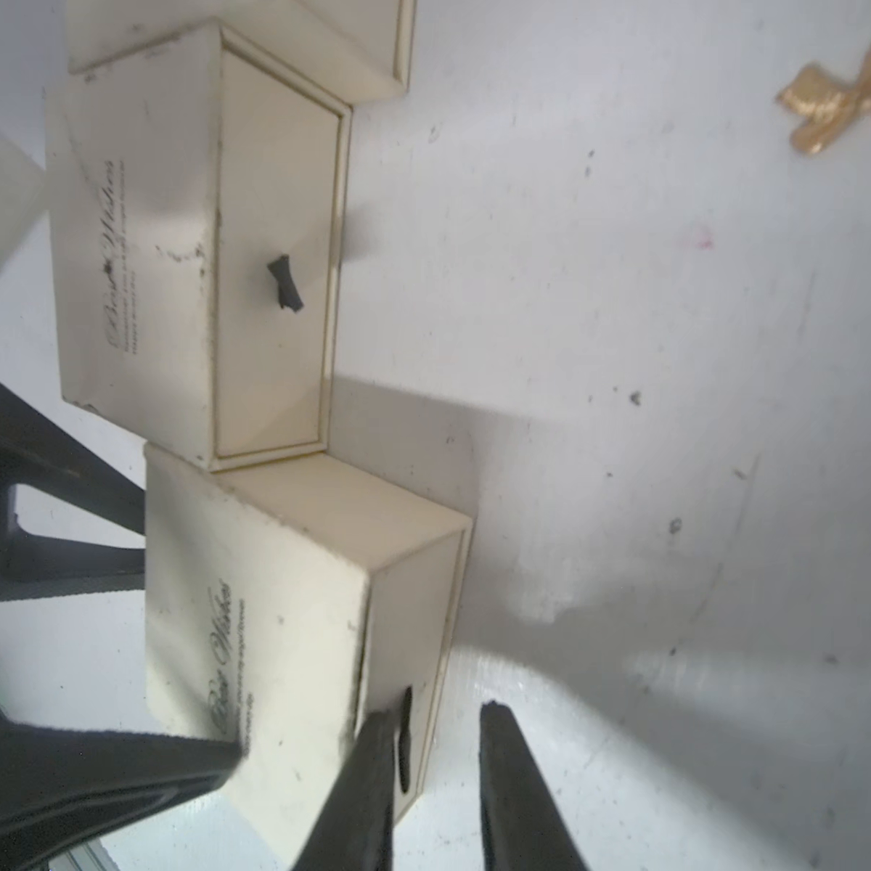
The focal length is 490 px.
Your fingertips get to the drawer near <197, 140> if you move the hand 0.042 meters to the left, 0.095 meters up and 0.045 meters forward.
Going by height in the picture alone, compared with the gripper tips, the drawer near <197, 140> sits higher.
